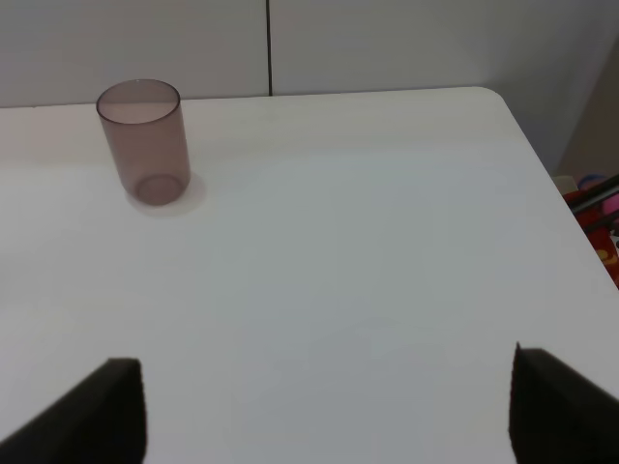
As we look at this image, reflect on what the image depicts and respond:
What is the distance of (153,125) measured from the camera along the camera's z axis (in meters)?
0.502

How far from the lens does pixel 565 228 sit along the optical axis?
54.6cm

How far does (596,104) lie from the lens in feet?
2.627

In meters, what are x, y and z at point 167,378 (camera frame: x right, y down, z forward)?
(-0.102, 0.103, 0.420)

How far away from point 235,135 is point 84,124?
164 millimetres

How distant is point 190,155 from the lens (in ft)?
2.004

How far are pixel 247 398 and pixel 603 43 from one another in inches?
23.84

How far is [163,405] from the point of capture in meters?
0.406

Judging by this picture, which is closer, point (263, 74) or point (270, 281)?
point (270, 281)

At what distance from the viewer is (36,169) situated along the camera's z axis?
0.584 m

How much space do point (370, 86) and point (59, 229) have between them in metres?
0.393

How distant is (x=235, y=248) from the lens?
1.682 feet

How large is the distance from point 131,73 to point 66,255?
0.265 meters

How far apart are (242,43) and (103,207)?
24.9 centimetres

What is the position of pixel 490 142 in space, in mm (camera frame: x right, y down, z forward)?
(194, -98, 641)

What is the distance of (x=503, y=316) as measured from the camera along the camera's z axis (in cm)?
47.0

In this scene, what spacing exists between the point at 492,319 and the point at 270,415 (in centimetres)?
19.1

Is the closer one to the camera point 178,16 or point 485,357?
point 485,357

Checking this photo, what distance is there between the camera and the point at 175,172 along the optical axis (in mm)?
548

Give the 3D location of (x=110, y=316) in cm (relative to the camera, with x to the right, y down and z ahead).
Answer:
(-15.5, 6.4, 45.7)
